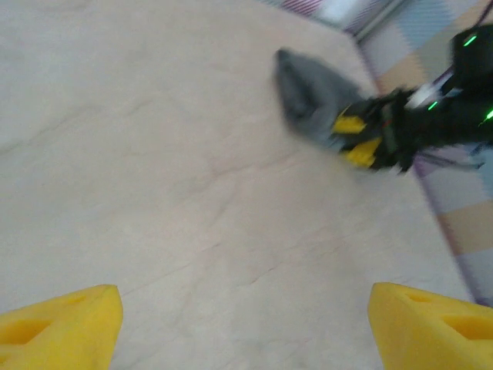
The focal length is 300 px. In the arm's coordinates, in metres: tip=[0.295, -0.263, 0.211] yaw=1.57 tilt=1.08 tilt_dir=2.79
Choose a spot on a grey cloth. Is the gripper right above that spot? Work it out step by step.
Grey cloth: pixel (316, 92)
Going straight down, the gripper lands at: (110, 336)
Error right in the picture ≈ 0.204 m
Error up in the picture ≈ 0.315 m
Picture right, in the arm's axes = (cos(yaw), sin(yaw)) = (cos(1.57), sin(1.57)) = (0.001, 1.000)
Picture up, in the arm's axes = (-sin(yaw), cos(yaw)) = (-1.000, 0.001)
Move = error right × picture right + error up × picture up = 0.204 × (0.001, 1.000) + 0.315 × (-1.000, 0.001) = (-0.315, 0.204) m
Goal = tip + move = (0.295, -0.263) + (-0.315, 0.204) = (-0.020, -0.059) m
Length of the move = √((-0.315)² + 0.204²) = 0.375 m
Lined up (within 0.02 m)? 0.375 ≥ 0.02, so no
